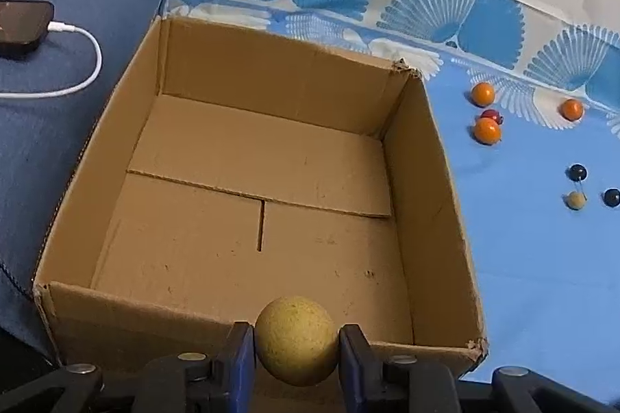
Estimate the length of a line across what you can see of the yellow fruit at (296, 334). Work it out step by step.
True span ≈ 2.5 cm
Edge pixels: (296, 296), (296, 386)
Span in pixels = 386 - 296 = 90 px
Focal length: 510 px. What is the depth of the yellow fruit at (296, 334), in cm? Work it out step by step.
Distance from the camera = focal length * true span / span in pixels = 510 * 2.5 / 90 = 14.2 cm
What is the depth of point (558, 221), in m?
0.613
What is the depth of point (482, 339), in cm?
30.4
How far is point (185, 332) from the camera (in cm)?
27.8
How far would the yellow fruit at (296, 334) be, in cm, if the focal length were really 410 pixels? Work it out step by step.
Distance from the camera = focal length * true span / span in pixels = 410 * 2.5 / 90 = 11.4 cm
